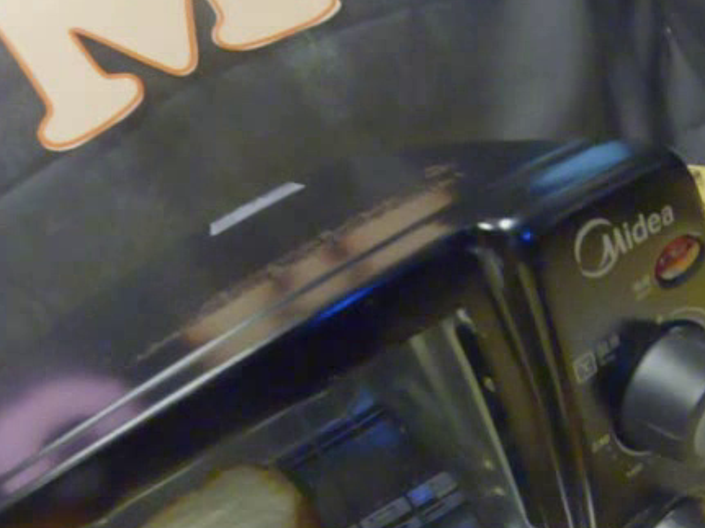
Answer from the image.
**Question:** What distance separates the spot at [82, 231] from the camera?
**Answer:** 0.530 m.

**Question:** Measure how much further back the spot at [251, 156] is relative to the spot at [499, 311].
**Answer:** 0.486 m.

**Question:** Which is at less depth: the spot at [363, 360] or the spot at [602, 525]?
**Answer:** The spot at [363, 360].

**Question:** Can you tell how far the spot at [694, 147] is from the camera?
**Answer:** 0.798 m.

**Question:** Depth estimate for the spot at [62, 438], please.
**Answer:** 0.087 m.

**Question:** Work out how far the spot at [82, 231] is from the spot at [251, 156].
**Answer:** 0.203 m.

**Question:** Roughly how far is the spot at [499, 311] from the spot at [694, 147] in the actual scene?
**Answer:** 0.947 m.

